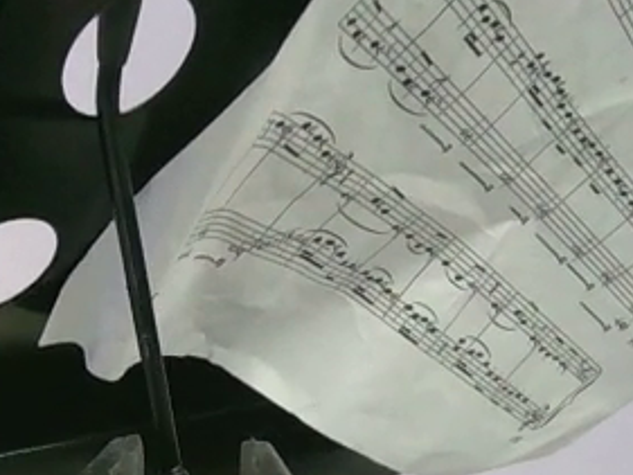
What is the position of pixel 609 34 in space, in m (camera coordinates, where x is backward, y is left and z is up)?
(-0.201, -0.062, 0.042)

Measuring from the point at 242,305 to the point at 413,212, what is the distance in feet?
0.15

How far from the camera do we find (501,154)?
209mm

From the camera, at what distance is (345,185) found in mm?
190

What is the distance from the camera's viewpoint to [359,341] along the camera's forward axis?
9.02 inches

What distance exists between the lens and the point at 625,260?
0.803ft

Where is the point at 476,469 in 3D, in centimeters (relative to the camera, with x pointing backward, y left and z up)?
(-27.7, -5.0, -7.3)

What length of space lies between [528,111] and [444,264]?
0.144ft

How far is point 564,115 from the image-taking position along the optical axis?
0.21 meters

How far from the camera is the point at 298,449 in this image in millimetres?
272

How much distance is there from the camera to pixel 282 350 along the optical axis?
225mm

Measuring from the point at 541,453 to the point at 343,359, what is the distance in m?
0.09

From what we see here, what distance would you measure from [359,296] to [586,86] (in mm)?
70

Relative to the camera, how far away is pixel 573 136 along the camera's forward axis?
0.706 feet

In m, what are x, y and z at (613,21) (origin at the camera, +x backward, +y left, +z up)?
(-0.199, -0.062, 0.045)

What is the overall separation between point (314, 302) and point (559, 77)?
2.94 inches

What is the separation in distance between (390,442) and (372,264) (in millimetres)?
63

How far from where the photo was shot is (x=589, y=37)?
0.20 metres
